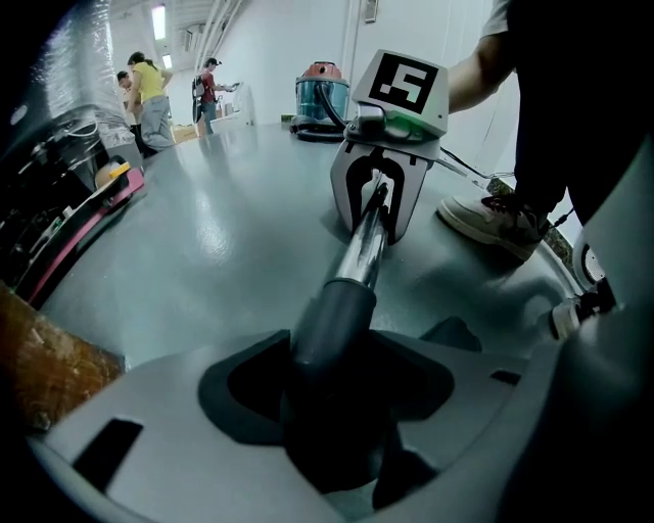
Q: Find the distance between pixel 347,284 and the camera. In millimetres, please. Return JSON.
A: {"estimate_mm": 104}
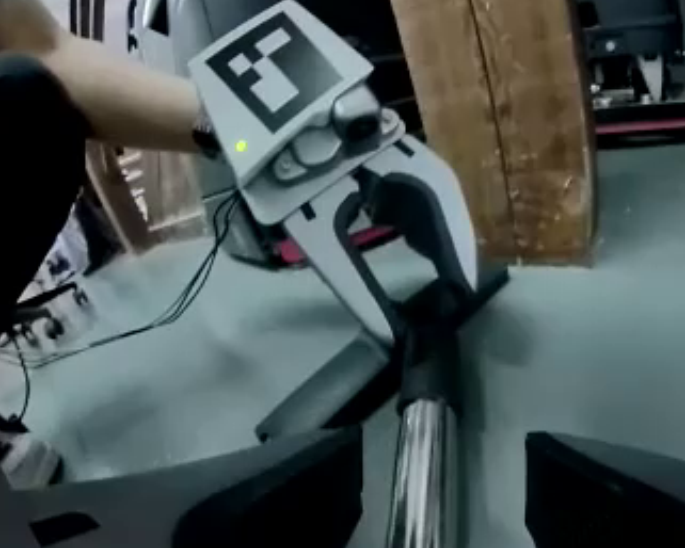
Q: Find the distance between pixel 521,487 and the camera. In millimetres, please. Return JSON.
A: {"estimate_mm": 138}
